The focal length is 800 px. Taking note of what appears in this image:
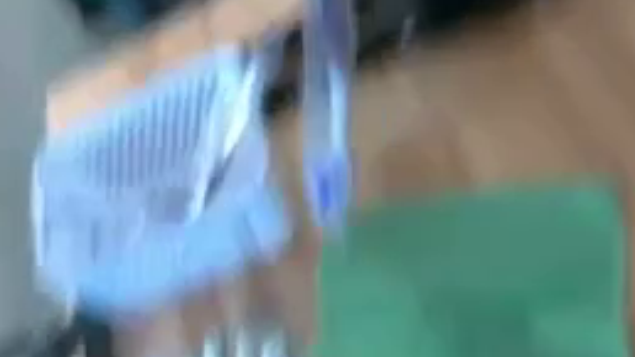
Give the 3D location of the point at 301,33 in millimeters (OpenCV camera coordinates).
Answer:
(-18, -125, 724)

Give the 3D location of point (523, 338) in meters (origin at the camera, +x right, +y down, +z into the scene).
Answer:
(0.123, 0.098, 0.502)

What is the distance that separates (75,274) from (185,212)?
93 mm

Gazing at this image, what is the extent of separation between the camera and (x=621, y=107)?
1.915 feet

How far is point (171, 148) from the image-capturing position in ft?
2.126

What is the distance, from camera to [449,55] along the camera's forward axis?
2.188 ft

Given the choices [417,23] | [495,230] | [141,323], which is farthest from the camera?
[417,23]

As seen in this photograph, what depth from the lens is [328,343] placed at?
1.787ft

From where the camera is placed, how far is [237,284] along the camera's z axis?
1.986 feet

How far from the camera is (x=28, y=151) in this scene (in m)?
2.197

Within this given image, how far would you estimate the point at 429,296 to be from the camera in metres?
0.524

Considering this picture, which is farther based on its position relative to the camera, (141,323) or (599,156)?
(141,323)

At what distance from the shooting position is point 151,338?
604 mm

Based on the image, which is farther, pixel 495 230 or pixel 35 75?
pixel 35 75

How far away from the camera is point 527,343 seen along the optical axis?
0.500 meters

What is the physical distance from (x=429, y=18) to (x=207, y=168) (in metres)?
0.219

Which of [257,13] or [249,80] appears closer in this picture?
[249,80]

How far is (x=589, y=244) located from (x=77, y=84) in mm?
521

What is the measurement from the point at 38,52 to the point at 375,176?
2.070m

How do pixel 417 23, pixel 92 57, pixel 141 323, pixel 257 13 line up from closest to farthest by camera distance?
pixel 141 323 < pixel 417 23 < pixel 257 13 < pixel 92 57

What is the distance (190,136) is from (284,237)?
113 mm

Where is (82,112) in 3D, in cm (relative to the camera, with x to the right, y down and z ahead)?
(-23.5, -6.7, 78.4)

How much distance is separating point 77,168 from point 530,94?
353 millimetres
